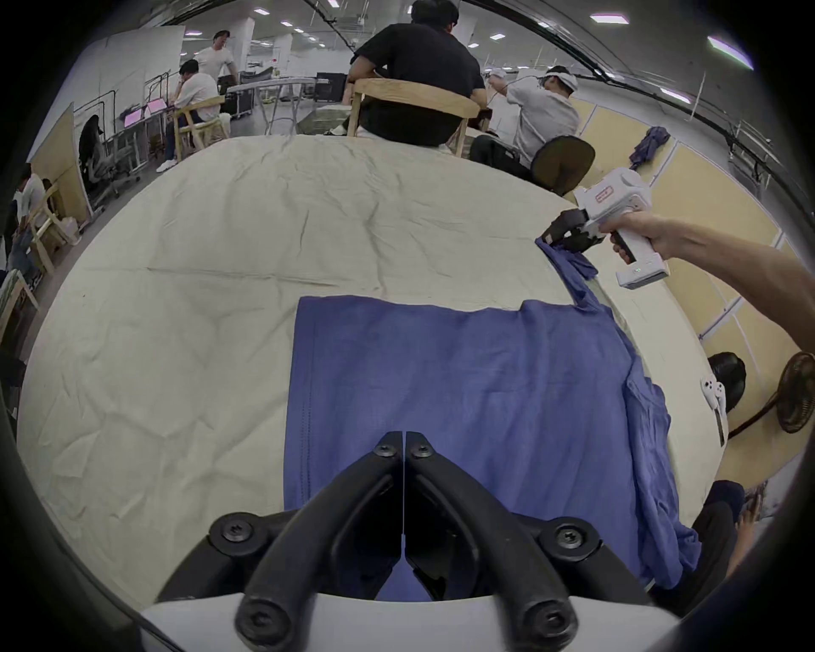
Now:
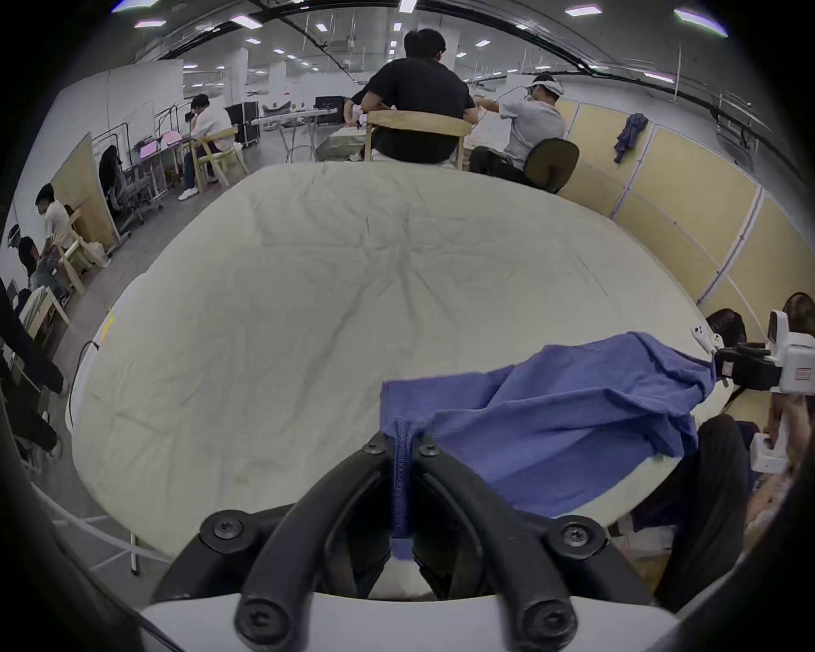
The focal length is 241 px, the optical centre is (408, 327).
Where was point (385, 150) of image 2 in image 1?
[372, 126]
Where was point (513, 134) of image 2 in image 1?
[522, 123]
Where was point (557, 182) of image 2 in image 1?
[566, 184]
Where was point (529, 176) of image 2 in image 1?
[536, 174]
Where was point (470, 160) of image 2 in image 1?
[471, 148]
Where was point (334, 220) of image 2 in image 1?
[254, 222]
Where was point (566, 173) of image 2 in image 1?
[577, 176]
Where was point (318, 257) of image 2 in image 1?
[201, 301]
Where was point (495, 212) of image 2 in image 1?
[503, 217]
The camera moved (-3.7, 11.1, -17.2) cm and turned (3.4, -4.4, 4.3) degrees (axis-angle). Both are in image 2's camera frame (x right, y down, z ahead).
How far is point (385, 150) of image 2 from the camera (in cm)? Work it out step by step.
In image 1: (372, 126)
Lens distortion: too large to triangulate
Estimated depth ≈ 104.1 cm
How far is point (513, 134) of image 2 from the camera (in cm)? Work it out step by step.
In image 1: (522, 123)
Lens distortion: too large to triangulate
Estimated depth ≈ 114.9 cm
